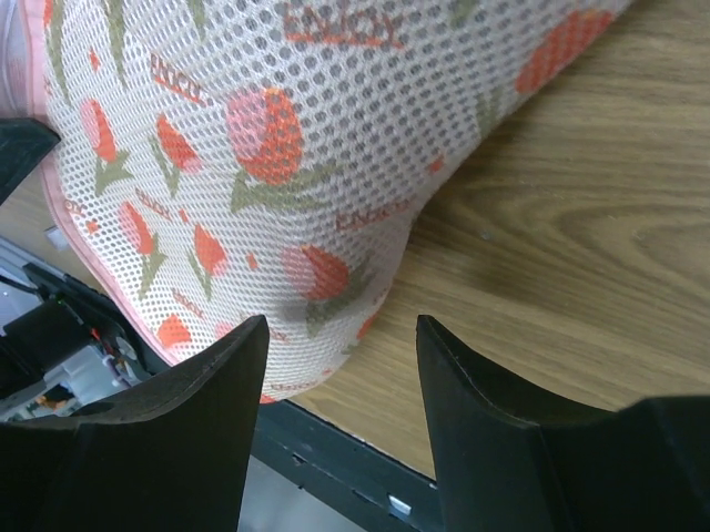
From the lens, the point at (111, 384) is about 0.571 m away.
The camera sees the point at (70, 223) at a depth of 0.207 m.
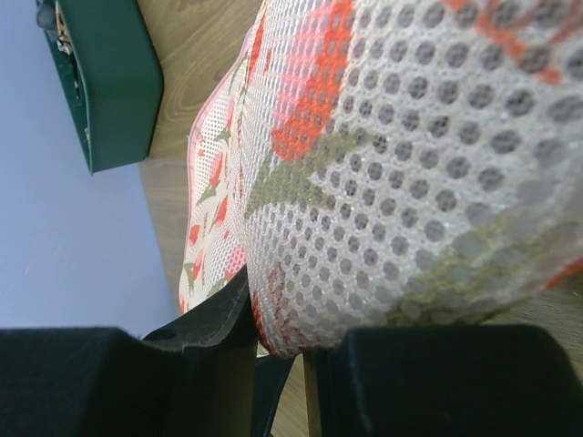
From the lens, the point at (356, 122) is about 0.065 m away.
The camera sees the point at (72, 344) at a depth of 0.033 m.
